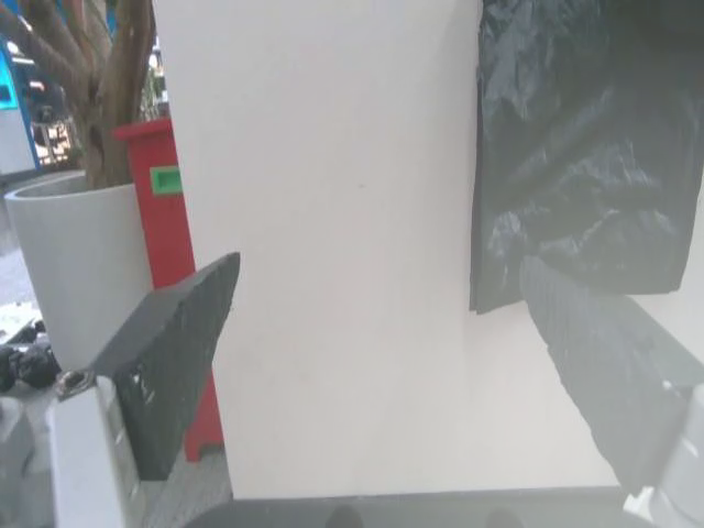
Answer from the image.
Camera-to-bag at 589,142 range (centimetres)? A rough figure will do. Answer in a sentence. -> That's 46 centimeters.
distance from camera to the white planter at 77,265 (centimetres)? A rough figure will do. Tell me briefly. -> About 74 centimeters from the camera.
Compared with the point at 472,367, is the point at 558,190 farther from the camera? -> No.
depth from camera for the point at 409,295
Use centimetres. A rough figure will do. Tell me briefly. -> Looks like 57 centimeters.
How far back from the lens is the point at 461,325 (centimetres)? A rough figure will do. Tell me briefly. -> Around 57 centimeters.
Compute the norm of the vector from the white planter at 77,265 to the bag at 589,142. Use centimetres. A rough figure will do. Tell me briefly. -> About 94 centimeters, straight-line.
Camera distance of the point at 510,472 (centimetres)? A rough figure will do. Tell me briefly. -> Roughly 64 centimeters.
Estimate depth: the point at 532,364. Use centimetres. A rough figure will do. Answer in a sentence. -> The depth is 59 centimeters.
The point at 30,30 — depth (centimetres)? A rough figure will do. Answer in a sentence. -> It's 73 centimeters away.
